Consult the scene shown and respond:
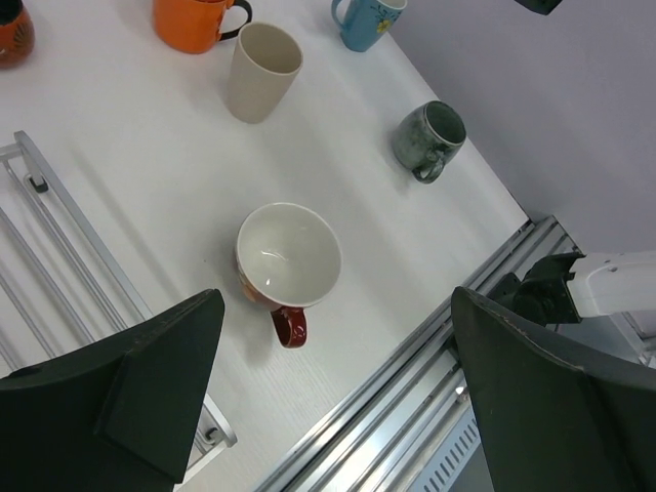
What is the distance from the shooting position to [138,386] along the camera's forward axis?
8.8cm

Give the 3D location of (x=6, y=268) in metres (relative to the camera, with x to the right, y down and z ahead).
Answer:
(-0.290, 0.019, 0.352)

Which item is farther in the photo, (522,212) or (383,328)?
(522,212)

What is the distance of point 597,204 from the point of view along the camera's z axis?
0.707 meters

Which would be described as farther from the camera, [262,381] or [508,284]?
[508,284]

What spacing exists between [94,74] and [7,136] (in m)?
0.122

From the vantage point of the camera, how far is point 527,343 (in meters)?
0.090

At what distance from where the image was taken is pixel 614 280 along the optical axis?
41.8 centimetres

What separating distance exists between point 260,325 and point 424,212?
319mm

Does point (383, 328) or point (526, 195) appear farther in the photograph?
point (526, 195)

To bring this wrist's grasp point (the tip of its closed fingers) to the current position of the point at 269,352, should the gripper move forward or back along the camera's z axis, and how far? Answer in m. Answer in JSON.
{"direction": "forward", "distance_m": 0.281}

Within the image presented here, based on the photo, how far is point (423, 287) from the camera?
563mm

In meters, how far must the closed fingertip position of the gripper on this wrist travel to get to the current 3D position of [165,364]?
0.066

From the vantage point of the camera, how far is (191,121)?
0.495m

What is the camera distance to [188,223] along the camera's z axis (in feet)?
1.455

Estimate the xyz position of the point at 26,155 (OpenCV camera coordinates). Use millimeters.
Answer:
(-264, -79, 341)

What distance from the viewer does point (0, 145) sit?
0.388 metres

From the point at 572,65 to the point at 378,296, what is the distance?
0.497m

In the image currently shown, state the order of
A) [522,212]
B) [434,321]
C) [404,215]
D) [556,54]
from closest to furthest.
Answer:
[434,321] < [404,215] < [556,54] < [522,212]

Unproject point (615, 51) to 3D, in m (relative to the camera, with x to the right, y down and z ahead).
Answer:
(0.423, -0.292, 0.593)

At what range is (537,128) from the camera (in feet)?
2.350

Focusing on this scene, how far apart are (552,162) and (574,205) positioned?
0.296 ft

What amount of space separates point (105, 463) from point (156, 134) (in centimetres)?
45.7

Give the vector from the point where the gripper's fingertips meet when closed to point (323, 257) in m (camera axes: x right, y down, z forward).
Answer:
(-0.012, -0.007, 0.287)

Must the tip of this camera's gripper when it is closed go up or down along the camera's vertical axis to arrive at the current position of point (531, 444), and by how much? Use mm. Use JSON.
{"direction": "down", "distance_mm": 25}

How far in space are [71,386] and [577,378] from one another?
8.8cm

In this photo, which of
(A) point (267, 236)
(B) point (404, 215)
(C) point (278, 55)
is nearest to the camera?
(A) point (267, 236)
